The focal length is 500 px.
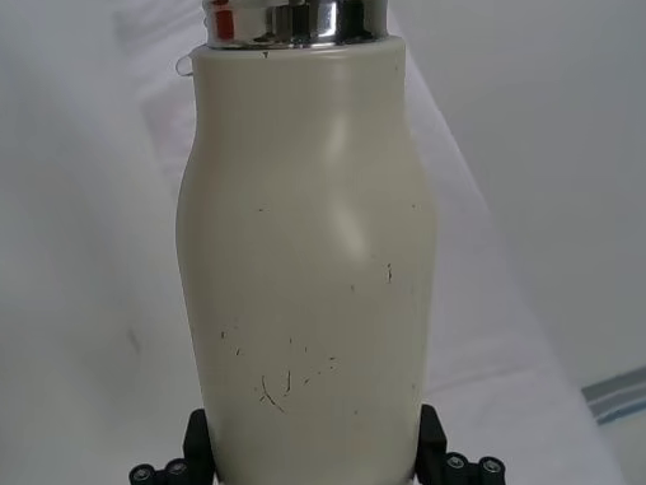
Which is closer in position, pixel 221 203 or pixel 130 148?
pixel 221 203

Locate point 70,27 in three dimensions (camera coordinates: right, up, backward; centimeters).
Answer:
(-24.2, 20.6, -47.1)

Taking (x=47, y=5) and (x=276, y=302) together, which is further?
(x=47, y=5)

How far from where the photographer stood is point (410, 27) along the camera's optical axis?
64.8cm

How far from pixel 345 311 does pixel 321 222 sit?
0.070 feet

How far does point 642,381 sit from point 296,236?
0.743 m

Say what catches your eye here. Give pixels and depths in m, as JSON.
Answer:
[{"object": "thermos", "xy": [307, 266], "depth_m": 0.106}]

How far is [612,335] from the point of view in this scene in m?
0.686

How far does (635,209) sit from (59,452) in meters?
0.709

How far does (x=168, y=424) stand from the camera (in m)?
0.338

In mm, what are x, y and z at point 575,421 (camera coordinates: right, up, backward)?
(243, -174, -488)

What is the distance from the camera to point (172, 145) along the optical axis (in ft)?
1.989

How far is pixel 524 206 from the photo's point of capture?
26.66 inches

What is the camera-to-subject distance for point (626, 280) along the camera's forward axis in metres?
0.682

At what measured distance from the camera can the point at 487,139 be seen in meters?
0.666

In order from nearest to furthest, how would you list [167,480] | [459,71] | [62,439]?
[167,480], [62,439], [459,71]

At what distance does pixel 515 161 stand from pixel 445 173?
0.172 m

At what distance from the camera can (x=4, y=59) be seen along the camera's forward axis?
33.9 cm
